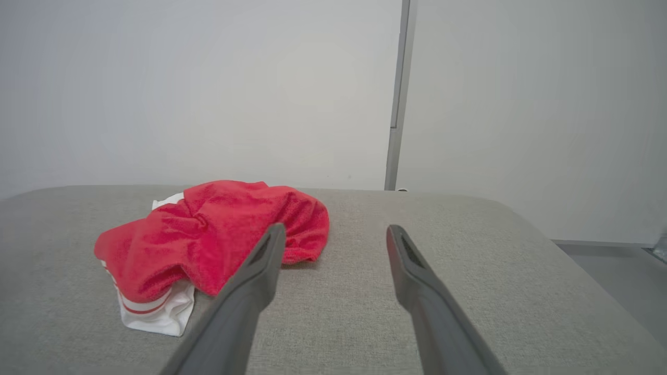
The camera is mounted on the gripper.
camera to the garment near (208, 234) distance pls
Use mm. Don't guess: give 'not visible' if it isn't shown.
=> 267
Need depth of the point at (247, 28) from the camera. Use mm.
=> 578
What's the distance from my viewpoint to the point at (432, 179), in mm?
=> 740
